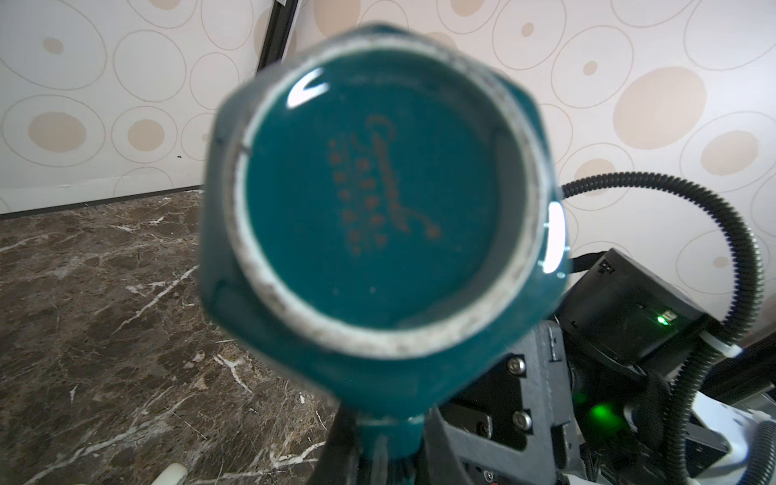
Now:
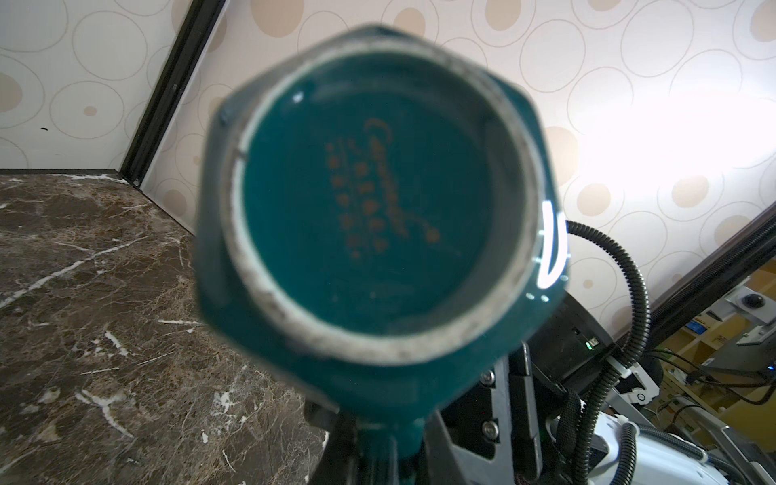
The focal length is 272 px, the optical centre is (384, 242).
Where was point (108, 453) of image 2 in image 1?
[237, 402]
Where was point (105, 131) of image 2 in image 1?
hidden
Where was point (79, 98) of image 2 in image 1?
[197, 128]
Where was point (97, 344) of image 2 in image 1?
hidden
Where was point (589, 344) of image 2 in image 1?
moved
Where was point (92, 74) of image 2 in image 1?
[204, 107]
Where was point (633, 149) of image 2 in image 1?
out of view
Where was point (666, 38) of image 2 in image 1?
out of view
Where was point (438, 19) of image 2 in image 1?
out of view
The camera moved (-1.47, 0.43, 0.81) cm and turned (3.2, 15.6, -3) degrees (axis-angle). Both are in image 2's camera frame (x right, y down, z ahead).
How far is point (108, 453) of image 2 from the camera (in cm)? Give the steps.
Same point in image 1: (237, 402)
Lens distortion: small, but non-square pixels can throw off triangulation
Depth by eye ≈ 26.1 cm
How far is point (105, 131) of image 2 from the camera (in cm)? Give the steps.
Same point in image 1: hidden, so can't triangulate
Depth by eye ≈ 50.5 cm
